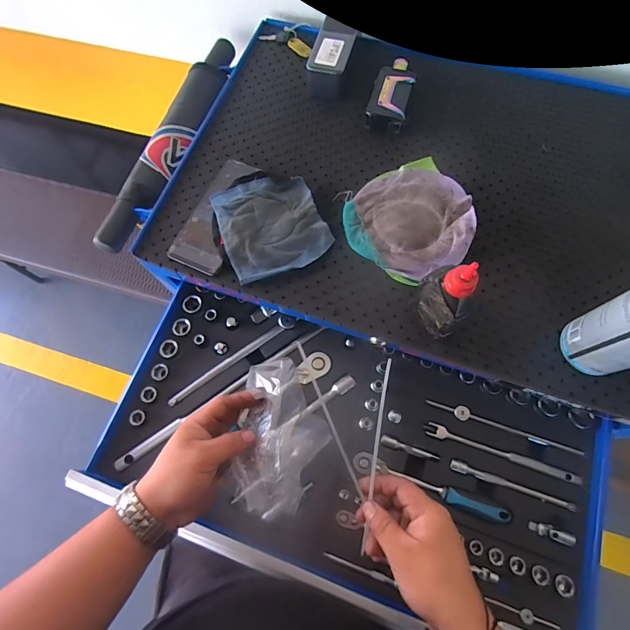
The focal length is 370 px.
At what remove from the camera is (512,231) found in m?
0.468

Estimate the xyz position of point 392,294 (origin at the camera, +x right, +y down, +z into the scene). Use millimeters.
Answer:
(93, -24, 449)

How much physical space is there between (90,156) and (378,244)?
5.365 ft

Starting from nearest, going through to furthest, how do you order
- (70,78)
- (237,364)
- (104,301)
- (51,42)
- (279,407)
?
(279,407) < (237,364) < (51,42) < (70,78) < (104,301)

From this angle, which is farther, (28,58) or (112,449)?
(28,58)

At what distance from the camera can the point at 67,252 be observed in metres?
1.149

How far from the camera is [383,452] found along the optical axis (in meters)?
0.464

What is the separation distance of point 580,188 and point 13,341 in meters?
1.910

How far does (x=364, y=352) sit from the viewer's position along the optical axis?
1.682ft

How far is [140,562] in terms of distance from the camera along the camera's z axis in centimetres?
34.4

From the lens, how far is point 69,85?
4.045ft

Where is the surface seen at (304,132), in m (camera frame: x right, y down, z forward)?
(-0.015, -0.264, 0.537)

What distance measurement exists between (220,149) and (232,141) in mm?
22

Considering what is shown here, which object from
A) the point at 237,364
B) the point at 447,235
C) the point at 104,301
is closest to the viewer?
the point at 447,235

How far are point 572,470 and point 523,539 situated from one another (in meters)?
0.104

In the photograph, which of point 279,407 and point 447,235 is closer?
point 279,407

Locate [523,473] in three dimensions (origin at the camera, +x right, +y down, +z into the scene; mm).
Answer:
(253, 192, 452)

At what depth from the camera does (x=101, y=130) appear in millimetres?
1498

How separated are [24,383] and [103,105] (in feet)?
3.667

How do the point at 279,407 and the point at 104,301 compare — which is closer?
the point at 279,407

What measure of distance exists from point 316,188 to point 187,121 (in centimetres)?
27.5

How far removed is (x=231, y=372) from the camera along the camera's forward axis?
1.681 feet

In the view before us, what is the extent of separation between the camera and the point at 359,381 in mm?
502
